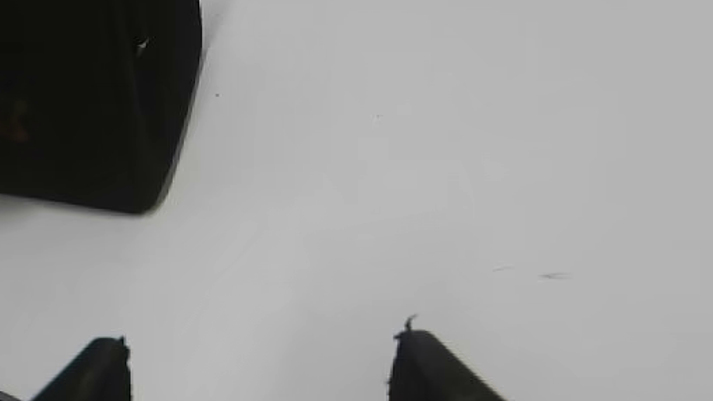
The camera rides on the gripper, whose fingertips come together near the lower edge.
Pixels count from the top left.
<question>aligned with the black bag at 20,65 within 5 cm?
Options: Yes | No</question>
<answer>No</answer>
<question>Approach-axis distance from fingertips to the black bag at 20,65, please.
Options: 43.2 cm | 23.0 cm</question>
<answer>23.0 cm</answer>
